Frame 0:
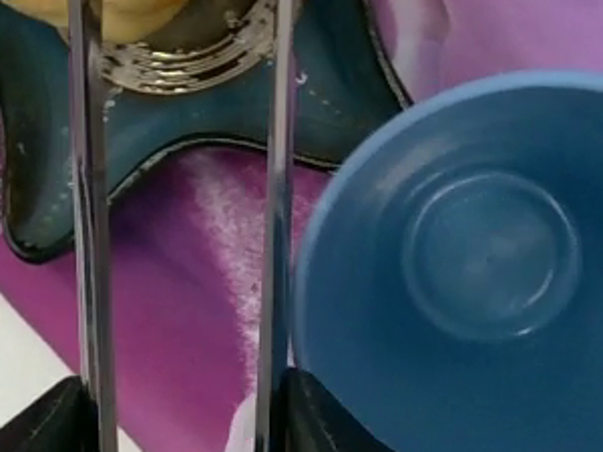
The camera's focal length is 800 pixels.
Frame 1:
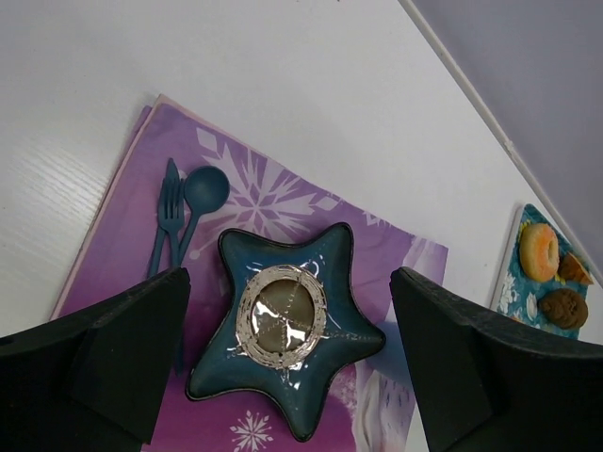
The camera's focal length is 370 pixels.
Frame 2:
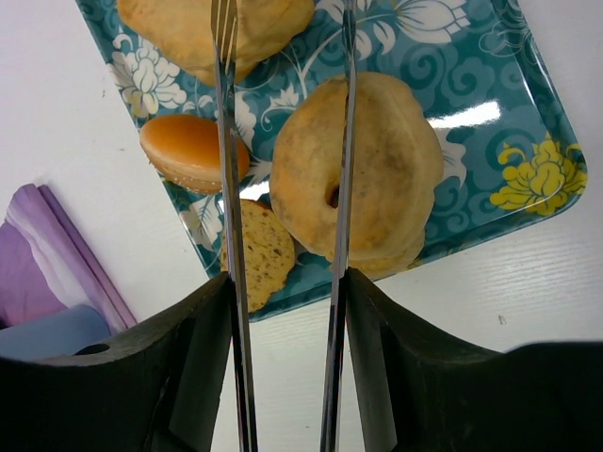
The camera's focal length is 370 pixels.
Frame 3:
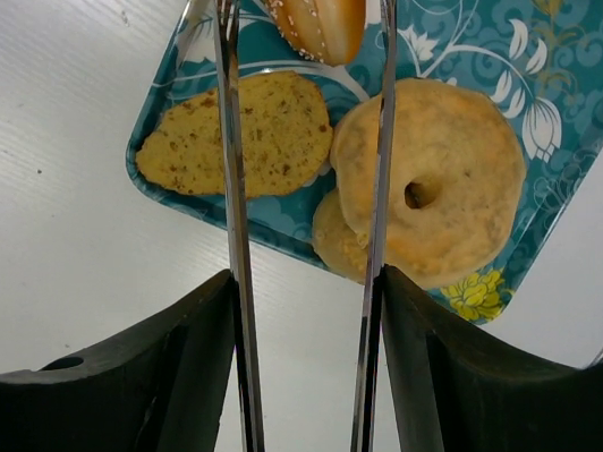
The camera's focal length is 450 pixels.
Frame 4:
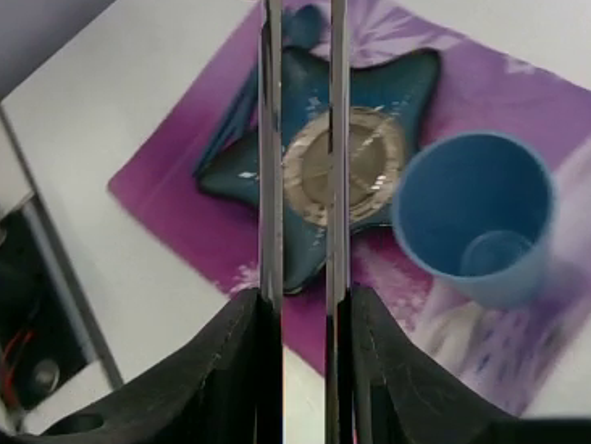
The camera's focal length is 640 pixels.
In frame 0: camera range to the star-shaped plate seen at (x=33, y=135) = 26.6cm
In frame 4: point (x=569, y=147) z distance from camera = 44.3cm
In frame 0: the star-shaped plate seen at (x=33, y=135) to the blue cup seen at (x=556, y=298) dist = 18.0cm
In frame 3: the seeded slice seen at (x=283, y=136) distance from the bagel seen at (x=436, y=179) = 8.1cm
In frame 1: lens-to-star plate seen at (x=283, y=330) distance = 37.9cm
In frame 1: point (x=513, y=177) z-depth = 62.4cm
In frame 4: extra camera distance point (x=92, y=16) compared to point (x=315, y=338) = 28.6cm
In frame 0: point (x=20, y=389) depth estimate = 30.5cm
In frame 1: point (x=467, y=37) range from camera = 53.3cm
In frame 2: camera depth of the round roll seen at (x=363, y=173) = 19.7cm
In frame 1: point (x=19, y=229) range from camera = 27.6cm
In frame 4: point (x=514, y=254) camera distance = 43.9cm
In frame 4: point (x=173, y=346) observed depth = 52.9cm
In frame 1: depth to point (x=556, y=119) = 56.6cm
